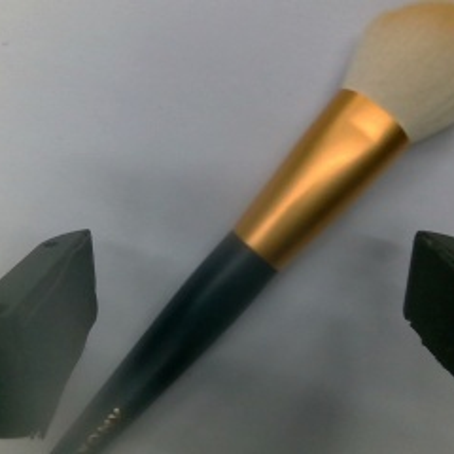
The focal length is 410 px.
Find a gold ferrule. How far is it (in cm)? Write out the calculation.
Location: (354, 140)
Endpoints: (248, 244), (382, 110)
Size in the image = √((382 - 248)² + (244 - 110)²) = 190 px
Real size ≈ 4.5 cm
Distance from the camera = focal length × real size / size in the image = 410 × 4.5 / 190 = 9.7 cm
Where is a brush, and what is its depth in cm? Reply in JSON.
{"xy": [437, 59], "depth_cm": 9.3}
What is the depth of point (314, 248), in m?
0.12
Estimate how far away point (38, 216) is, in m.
0.12
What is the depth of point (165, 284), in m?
0.12
